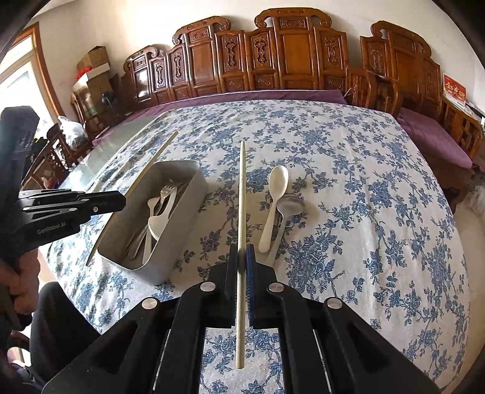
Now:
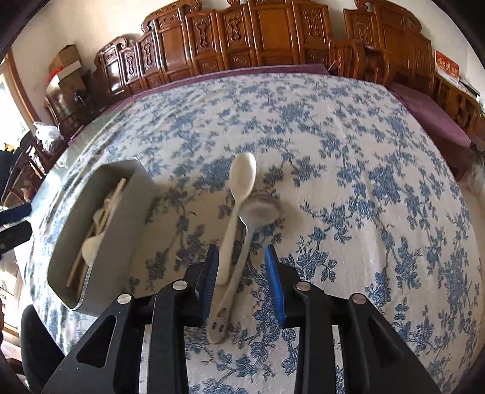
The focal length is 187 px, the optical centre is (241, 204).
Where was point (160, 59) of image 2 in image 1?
[189, 72]
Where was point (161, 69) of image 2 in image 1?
[189, 83]
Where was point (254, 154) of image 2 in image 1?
[286, 168]
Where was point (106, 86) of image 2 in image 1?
[133, 92]
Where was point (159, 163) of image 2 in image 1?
[206, 167]
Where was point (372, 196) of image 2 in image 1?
[369, 202]
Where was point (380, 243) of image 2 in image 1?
[374, 232]
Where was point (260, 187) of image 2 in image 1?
[290, 191]
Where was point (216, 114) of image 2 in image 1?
[252, 133]
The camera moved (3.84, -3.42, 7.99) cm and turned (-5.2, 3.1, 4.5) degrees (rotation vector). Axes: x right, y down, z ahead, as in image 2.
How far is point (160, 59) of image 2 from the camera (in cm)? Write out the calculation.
Same point in image 1: (189, 72)
Lens distortion: too large to triangulate
Depth ≈ 98.8 cm
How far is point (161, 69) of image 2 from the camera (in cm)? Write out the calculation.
Same point in image 1: (189, 83)
Lens distortion: too large to triangulate
Depth ≈ 105.1 cm
